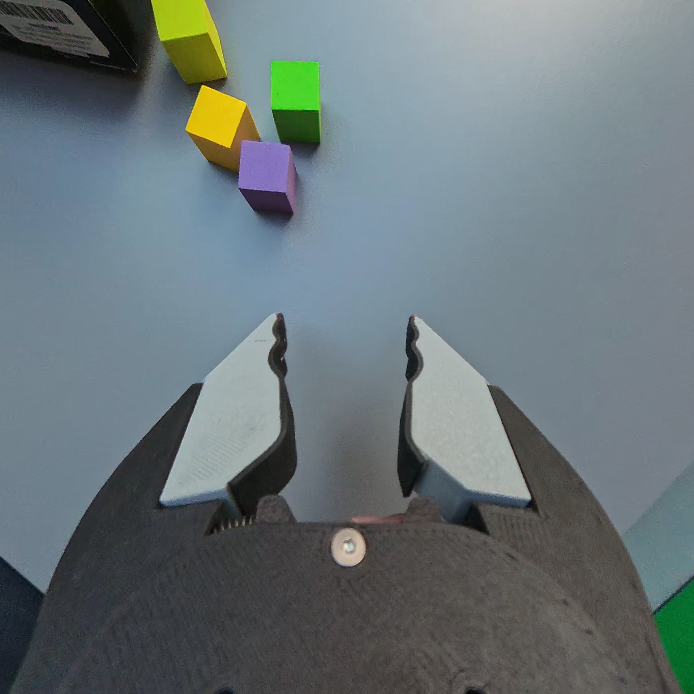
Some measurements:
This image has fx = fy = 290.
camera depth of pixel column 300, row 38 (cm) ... 17.6
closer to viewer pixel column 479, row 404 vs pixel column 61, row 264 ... pixel column 479, row 404
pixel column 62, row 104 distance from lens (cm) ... 17.3
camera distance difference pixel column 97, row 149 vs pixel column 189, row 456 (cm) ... 10.5
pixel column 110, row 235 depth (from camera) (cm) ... 17.6
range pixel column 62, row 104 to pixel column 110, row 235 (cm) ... 8.1
